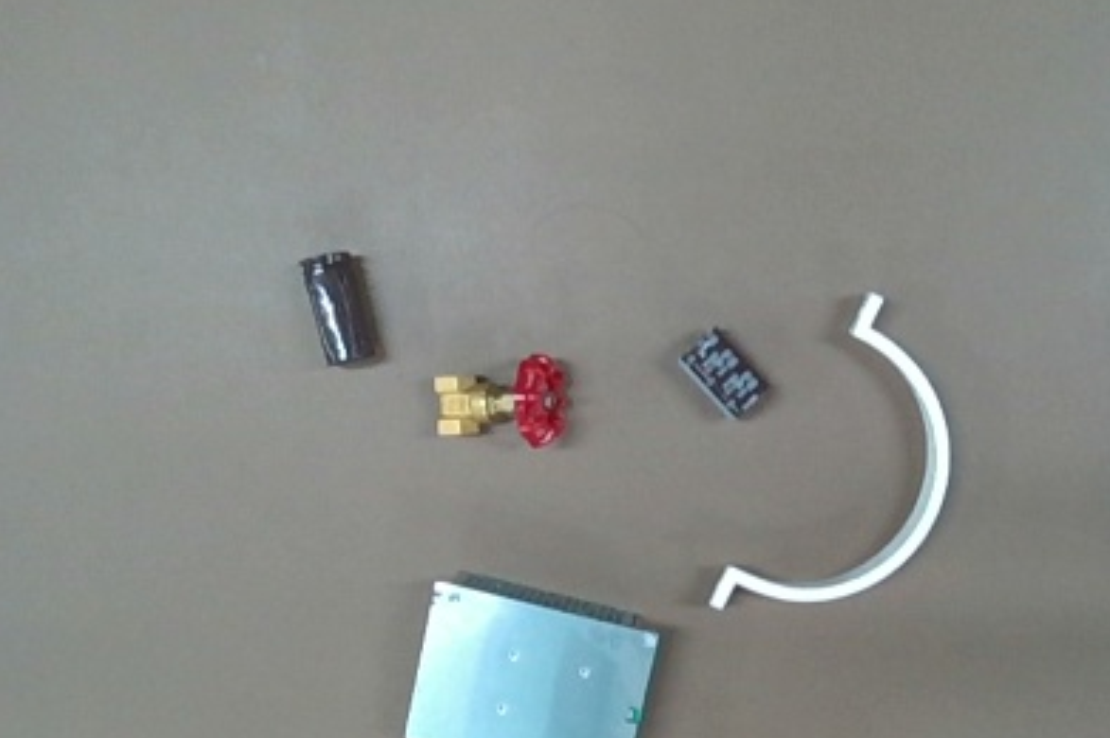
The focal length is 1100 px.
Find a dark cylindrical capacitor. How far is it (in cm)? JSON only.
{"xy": [333, 273], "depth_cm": 61.6}
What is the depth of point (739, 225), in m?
0.626
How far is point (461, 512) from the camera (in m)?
0.655
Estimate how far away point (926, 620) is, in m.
0.649
